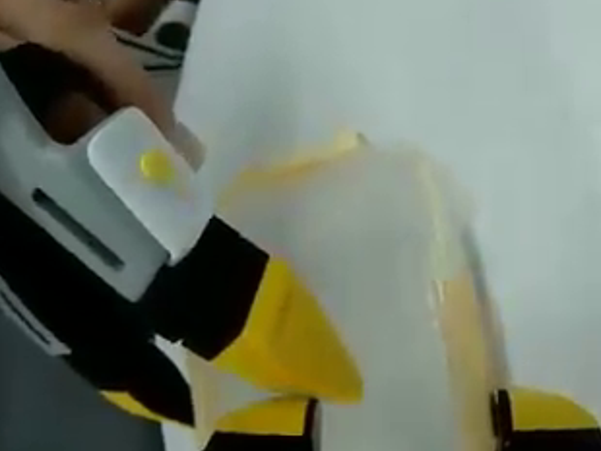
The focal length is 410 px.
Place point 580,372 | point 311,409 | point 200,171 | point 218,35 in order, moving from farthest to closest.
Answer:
1. point 218,35
2. point 200,171
3. point 580,372
4. point 311,409

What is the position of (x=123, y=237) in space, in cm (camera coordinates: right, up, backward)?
(-3.7, -0.3, -7.9)

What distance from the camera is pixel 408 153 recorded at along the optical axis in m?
0.218

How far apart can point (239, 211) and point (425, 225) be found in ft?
0.421

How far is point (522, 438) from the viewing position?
70 millimetres

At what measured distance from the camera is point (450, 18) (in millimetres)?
226

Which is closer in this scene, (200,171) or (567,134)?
(567,134)

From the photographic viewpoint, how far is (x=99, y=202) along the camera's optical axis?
75 millimetres

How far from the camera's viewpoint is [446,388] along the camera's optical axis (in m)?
0.176

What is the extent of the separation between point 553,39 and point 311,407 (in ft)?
0.737

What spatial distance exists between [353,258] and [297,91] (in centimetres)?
12.9

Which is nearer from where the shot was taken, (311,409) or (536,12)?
(311,409)

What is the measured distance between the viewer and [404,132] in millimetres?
223

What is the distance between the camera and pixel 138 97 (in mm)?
110

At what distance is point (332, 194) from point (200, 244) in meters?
0.155

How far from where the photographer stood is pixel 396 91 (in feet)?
0.763

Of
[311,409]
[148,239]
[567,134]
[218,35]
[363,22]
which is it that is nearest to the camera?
[148,239]

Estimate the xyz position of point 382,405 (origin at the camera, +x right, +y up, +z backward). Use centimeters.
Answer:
(3.8, -9.2, -19.2)

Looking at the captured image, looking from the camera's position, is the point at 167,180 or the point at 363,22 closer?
the point at 167,180

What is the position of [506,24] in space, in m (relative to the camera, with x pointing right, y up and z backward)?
(0.119, 0.123, -0.203)

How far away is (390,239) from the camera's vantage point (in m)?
0.210

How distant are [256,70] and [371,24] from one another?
0.099 metres

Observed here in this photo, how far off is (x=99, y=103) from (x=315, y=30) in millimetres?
222
